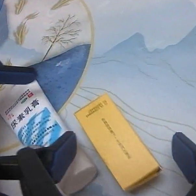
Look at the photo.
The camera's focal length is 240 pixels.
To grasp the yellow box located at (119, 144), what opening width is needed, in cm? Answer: Close to 3.0 cm.
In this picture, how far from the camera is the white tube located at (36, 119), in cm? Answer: It's about 18.8 cm away.
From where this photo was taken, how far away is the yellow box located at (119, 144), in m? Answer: 0.163 m, roughly.
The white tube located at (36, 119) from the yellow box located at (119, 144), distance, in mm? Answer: It's about 74 mm.
